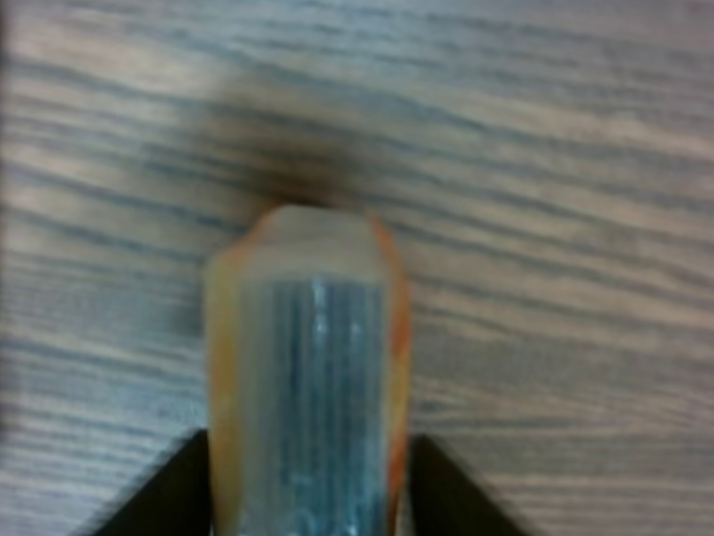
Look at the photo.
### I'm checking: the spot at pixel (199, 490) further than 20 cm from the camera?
No.

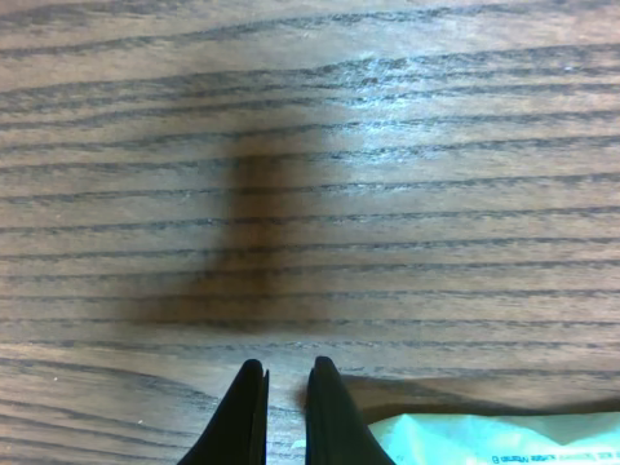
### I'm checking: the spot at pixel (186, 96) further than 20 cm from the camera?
No.

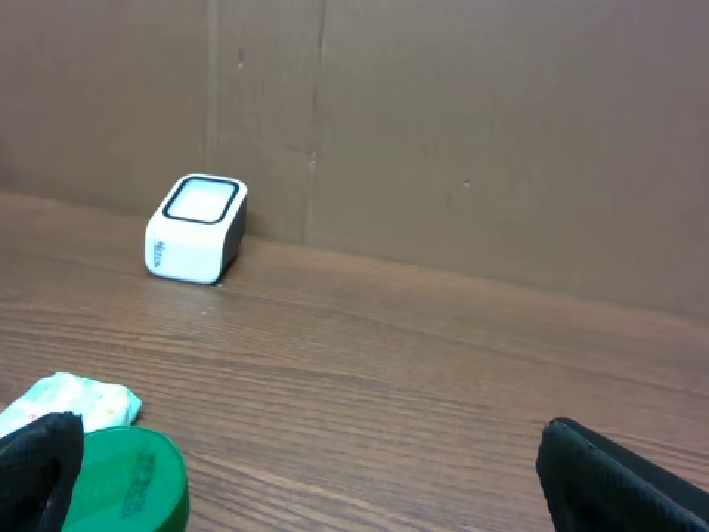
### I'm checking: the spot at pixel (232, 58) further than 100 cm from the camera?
No.

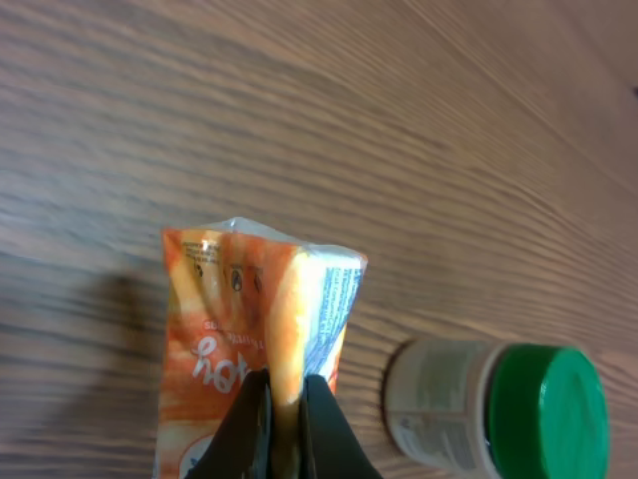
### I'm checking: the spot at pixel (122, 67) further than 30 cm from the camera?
No.

